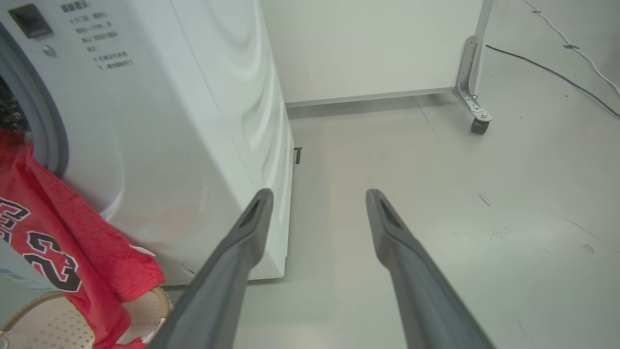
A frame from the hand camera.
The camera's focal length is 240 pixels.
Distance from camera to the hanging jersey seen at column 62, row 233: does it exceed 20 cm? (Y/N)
Y

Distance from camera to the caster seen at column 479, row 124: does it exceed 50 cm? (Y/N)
Y

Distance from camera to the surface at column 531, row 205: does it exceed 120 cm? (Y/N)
N

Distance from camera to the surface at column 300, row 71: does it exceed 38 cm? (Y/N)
Y

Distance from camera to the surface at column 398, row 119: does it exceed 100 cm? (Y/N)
N

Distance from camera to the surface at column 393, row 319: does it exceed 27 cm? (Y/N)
Y

